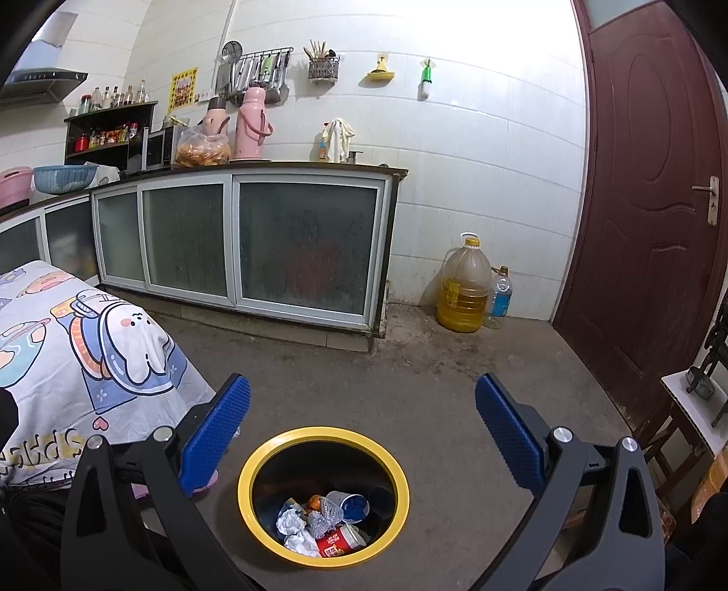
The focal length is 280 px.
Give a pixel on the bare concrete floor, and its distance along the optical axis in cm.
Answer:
(409, 377), 108.1 cm

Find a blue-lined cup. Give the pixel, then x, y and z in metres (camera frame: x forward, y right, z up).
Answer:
(352, 504), at (0.468, -0.023, -0.436)

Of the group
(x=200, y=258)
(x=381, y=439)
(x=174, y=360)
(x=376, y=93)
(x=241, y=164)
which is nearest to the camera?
(x=174, y=360)

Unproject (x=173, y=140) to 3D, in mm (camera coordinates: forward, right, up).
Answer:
(1107, -1062, 868)

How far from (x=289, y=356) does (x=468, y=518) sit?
902mm

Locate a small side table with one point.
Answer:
(691, 409)

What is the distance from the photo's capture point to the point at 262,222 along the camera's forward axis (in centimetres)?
103.9

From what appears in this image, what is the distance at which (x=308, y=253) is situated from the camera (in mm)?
1076

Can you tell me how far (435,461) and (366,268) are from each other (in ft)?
2.386

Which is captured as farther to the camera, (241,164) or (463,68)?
(463,68)

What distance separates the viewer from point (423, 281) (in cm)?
167.2

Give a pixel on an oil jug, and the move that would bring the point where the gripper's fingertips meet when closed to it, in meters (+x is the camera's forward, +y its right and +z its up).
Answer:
[463, 286], offset (1.276, 0.524, 0.091)

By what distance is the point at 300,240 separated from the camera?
1.057m

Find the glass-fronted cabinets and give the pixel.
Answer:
(272,245)

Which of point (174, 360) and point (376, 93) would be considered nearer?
point (174, 360)

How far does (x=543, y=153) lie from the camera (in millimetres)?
1260

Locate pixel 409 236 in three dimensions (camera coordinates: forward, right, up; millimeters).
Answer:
(1572, 264, 347)

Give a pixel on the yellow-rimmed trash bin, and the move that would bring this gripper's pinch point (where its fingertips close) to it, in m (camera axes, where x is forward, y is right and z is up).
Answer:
(396, 489), offset (0.261, 0.054, -0.291)

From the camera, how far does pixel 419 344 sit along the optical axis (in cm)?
131.6

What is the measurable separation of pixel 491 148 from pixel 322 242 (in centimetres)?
111.6

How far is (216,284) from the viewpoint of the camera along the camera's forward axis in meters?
1.151

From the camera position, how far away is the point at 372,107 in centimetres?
128.9

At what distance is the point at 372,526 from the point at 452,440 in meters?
0.445
